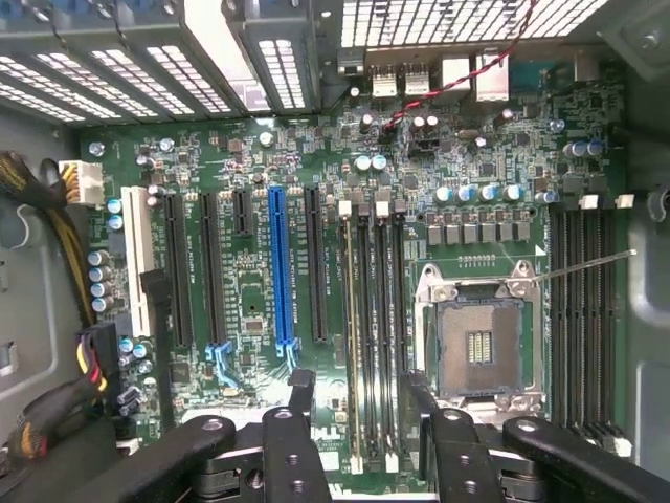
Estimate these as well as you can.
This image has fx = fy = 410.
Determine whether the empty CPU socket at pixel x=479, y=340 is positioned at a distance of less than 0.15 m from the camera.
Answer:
No
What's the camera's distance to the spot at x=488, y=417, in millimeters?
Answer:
245 mm
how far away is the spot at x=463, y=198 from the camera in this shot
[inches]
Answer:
9.2 in
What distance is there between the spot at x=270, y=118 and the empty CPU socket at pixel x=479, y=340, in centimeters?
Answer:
18.2 cm
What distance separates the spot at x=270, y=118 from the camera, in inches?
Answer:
9.5 in
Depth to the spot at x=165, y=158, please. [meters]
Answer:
0.243 m
